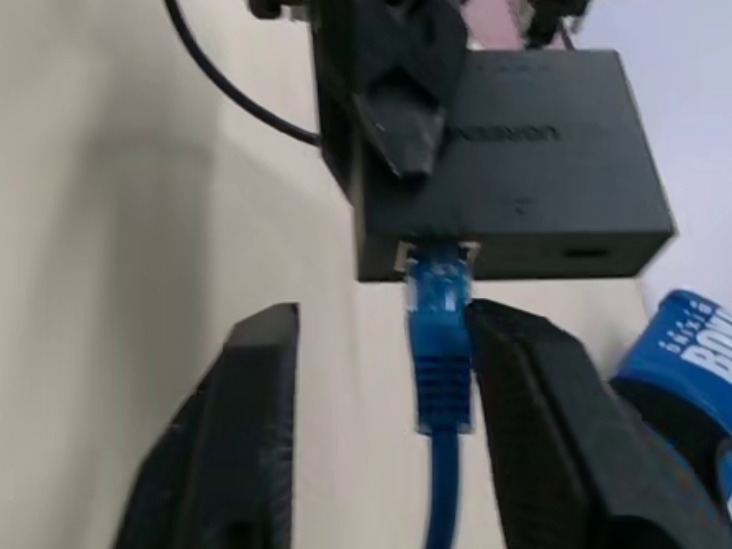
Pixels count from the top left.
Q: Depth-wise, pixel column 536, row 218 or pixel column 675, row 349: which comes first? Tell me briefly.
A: Looks like pixel column 536, row 218.
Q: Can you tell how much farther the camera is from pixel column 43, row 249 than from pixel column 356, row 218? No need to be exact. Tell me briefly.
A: About 66 millimeters further away.
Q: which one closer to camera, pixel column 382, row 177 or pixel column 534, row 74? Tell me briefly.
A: It's pixel column 382, row 177.
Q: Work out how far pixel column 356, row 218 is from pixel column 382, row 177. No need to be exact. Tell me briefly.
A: Somewhere around 11 millimeters.
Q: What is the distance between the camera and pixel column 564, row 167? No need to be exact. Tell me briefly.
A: It's 122 millimeters away.
